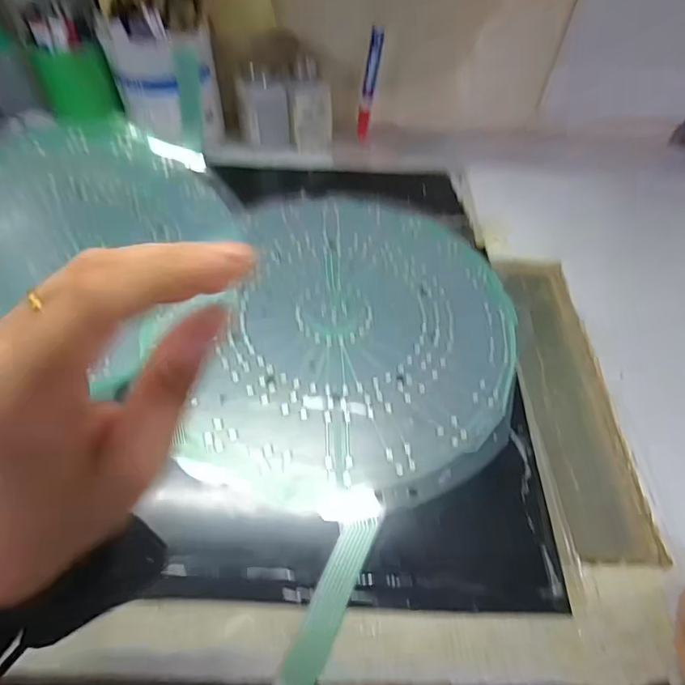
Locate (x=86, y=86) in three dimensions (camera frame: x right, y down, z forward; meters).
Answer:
(-0.285, -0.285, 0.508)

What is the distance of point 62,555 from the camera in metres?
0.164

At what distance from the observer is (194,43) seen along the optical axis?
494mm

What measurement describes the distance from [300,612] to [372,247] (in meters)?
0.346

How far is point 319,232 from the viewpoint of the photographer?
50.4cm

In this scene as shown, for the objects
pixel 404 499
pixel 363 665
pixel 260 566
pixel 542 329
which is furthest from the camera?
pixel 542 329

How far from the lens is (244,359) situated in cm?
39.9

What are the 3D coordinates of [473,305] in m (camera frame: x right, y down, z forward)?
(0.129, -0.036, 0.449)

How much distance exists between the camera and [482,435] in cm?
36.4

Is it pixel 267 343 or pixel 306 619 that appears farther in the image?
pixel 267 343

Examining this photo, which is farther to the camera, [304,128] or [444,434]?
[304,128]

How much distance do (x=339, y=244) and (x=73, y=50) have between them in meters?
0.349

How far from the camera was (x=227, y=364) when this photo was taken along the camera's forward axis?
15.55 inches

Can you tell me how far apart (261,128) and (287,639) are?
0.534m

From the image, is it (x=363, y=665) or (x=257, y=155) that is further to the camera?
(x=257, y=155)

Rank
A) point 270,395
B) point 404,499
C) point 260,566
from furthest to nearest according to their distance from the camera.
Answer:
point 270,395
point 404,499
point 260,566

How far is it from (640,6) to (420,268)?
0.464 metres

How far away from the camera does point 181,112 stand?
0.524 meters

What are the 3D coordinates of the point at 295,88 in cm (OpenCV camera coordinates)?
(-5.7, -30.4, 54.6)

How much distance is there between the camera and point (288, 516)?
1.048 feet

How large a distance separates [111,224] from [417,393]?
0.372m

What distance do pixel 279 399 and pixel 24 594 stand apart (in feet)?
0.739

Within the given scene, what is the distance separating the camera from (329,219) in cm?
51.8
